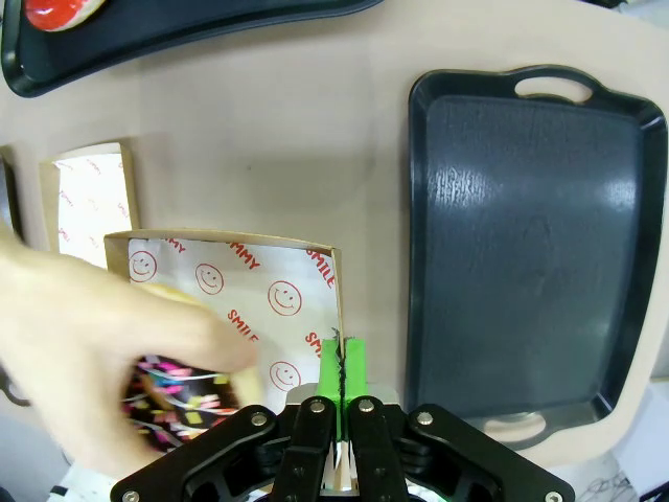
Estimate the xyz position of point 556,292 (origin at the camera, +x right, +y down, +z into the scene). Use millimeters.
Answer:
(228, 34, 354)

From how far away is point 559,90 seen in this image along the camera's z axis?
0.968ft

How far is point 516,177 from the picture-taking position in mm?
324

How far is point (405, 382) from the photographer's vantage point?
0.377 metres

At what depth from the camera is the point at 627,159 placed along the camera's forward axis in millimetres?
308

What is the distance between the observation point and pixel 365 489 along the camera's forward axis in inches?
2.69

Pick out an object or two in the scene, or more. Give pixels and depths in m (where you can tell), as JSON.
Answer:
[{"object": "dark sprinkled donut", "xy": [172, 403]}, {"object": "black tray", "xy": [533, 242], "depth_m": 0.341}, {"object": "paper-lined box", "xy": [283, 281], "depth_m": 0.157}]

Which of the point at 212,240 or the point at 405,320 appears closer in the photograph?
the point at 212,240

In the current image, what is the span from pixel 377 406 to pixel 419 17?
1.079 ft

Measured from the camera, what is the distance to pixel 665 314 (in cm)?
35.9

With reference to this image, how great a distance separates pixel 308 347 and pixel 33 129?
1.478ft

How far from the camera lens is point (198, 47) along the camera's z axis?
0.309 metres

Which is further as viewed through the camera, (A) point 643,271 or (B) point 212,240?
(A) point 643,271

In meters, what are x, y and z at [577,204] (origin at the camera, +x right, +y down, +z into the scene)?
(0.239, -0.056, 0.327)

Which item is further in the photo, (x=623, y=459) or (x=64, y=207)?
(x=623, y=459)

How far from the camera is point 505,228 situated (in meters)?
0.339

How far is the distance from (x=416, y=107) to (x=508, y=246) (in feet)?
0.521

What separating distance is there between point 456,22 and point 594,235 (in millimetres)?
253
